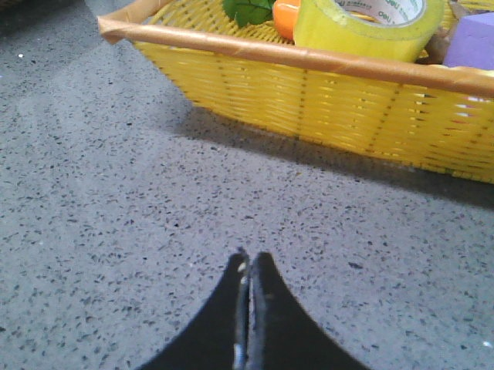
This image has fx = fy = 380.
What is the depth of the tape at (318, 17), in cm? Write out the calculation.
Physical size ~ 10.4 cm
Edges: (294, 30), (434, 30)
Size in pixels = 434 - 294 = 140 px
Distance = focal length * physical size / size in pixels = 380 * 10.4 / 140 = 28.2 cm
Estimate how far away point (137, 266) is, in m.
0.160
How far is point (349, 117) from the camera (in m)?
0.204
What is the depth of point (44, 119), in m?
0.242
